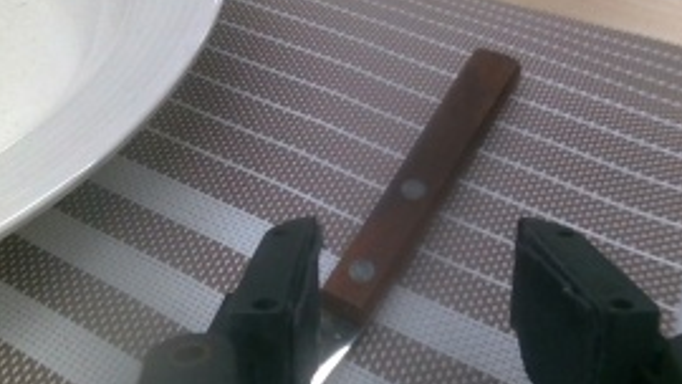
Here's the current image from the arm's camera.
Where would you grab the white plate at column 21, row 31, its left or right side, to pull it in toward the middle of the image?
Right
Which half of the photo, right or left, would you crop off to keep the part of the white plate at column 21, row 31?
Right
